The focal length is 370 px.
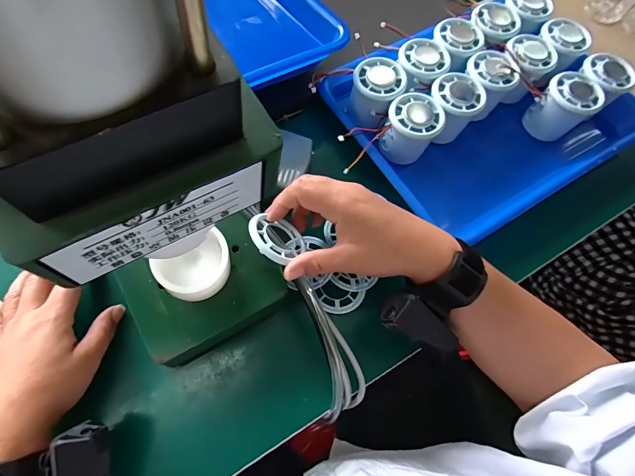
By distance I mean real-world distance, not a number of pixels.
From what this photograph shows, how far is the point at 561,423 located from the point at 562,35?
0.42 metres

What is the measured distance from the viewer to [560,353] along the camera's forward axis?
1.071 ft

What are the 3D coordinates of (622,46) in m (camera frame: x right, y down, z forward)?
(0.434, -0.277, 0.584)

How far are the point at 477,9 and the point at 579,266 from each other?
0.50 m

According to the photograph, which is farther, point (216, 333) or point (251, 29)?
point (251, 29)

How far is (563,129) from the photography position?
456 millimetres

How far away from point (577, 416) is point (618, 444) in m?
0.03

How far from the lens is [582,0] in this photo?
58.3 cm

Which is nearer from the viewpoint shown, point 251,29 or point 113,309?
point 113,309

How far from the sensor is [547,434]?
0.30m

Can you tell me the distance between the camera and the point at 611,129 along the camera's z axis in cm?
50.8

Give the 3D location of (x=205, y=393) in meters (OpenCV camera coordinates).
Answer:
(-0.098, 0.134, 0.306)

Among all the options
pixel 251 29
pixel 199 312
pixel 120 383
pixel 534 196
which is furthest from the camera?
pixel 534 196

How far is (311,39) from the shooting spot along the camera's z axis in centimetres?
40.9

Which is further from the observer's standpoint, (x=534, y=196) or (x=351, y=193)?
(x=534, y=196)

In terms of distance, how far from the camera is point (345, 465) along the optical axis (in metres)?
0.33

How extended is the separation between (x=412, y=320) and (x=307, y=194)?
13.0cm

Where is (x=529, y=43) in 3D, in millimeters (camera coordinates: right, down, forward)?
(238, -223, 449)

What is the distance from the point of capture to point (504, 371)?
0.35m

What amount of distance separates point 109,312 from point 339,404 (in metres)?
0.22

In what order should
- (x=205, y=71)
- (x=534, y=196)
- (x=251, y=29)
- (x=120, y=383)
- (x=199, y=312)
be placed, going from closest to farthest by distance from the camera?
1. (x=205, y=71)
2. (x=199, y=312)
3. (x=120, y=383)
4. (x=251, y=29)
5. (x=534, y=196)

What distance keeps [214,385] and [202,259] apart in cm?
11.3

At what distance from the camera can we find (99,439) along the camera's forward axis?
229 millimetres
